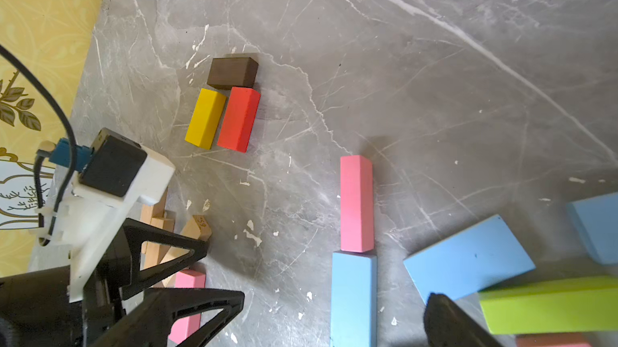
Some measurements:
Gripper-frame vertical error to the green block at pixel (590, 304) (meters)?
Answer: It's 0.021 m down.
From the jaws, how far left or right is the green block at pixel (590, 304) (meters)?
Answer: Best guess: 0.131 m to the right.
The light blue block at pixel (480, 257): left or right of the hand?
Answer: My answer: right.
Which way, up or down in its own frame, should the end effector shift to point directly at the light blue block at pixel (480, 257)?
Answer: Shift down.
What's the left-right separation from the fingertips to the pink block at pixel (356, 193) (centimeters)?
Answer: 4.3 cm to the right, roughly.
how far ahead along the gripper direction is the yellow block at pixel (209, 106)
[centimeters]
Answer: Around 22.6 cm forward.
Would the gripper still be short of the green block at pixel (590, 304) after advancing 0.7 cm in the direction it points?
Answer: yep
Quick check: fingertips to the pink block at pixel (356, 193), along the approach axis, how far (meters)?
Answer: 0.090 m more.
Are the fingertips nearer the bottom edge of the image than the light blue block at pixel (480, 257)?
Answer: Yep.
